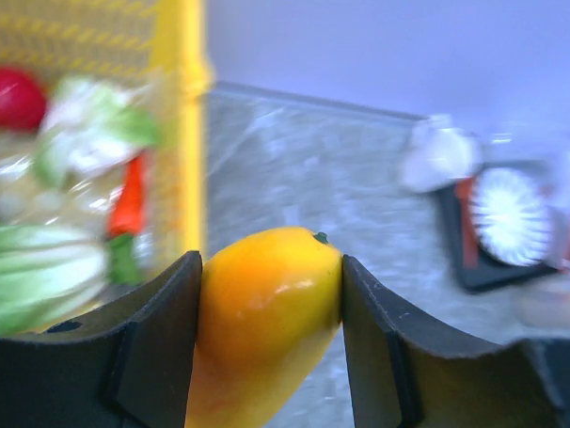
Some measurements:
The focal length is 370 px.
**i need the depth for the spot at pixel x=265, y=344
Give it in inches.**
approximately 4.6 in

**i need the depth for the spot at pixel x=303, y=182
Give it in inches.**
approximately 23.3 in

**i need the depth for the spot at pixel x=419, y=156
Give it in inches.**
approximately 23.0 in

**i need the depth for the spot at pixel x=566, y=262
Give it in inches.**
approximately 28.6 in

